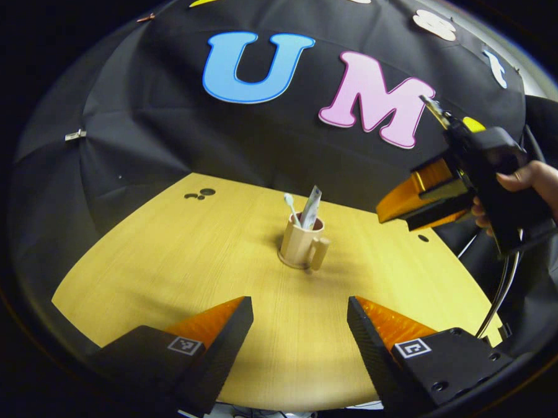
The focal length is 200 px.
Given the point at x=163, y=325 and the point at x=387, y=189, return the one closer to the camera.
the point at x=163, y=325

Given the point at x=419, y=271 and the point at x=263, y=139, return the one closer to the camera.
the point at x=419, y=271

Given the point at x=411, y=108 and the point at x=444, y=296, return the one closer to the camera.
the point at x=444, y=296

